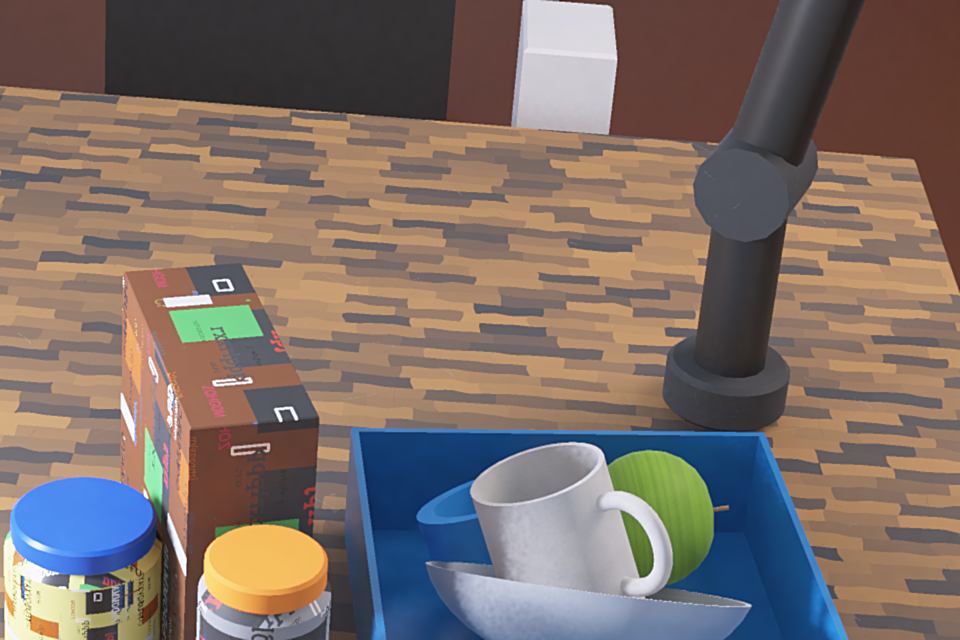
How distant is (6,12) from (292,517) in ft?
9.83

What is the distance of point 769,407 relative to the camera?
1703 millimetres

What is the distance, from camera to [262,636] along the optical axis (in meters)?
1.24

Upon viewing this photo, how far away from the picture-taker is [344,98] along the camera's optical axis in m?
3.36

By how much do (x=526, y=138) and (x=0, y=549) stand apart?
2.447 ft

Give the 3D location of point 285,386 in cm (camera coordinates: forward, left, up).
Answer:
(130.6, 10.2, -3.5)

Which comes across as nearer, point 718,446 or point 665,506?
point 665,506

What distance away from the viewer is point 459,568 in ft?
4.81

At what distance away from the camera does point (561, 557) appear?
4.448 feet

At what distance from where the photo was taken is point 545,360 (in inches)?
69.86

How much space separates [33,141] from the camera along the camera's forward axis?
202.7 cm

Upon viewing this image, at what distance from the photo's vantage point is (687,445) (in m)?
1.55

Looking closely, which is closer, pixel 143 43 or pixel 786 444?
pixel 786 444

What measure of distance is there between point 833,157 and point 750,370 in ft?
1.56

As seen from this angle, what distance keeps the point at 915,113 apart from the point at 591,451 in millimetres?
2807

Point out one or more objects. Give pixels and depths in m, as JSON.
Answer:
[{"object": "box", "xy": [210, 421], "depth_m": 1.268}]

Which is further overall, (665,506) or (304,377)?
(304,377)

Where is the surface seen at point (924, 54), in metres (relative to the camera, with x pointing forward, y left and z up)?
(4.328, -0.773, 0.462)
